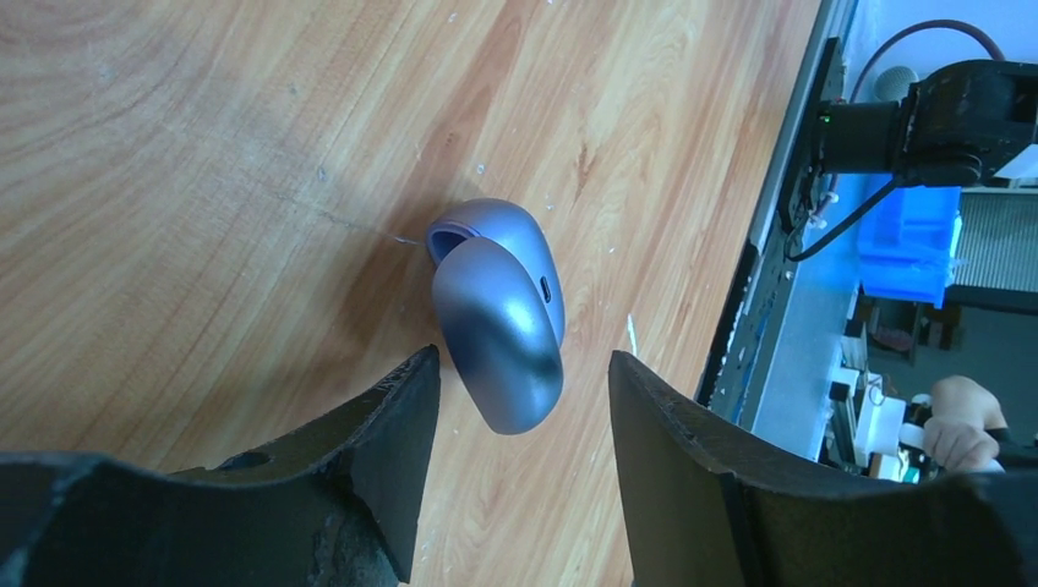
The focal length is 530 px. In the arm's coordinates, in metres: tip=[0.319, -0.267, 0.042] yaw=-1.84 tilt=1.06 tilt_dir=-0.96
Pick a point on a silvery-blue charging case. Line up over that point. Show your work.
Silvery-blue charging case: pixel (495, 280)
Where the gripper would land: (523, 360)
Error right in the picture ~ -0.018 m
Error up in the picture ~ 0.024 m
Picture right, in the arm's axes = (cos(yaw), sin(yaw)) = (cos(-1.84), sin(-1.84)) = (-0.266, -0.964)
Picture up, in the arm's axes = (-sin(yaw), cos(yaw)) = (0.964, -0.266)
Move = error right * picture right + error up * picture up = -0.018 * (-0.266, -0.964) + 0.024 * (0.964, -0.266) = (0.028, 0.011) m
New position = tip + move = (0.319, -0.267) + (0.028, 0.011) = (0.347, -0.256) m
Distance to move = sqrt(0.028**2 + 0.011**2) = 0.030 m
Lined up before the move (within 0.02 m)? 0.030 >= 0.02, so no
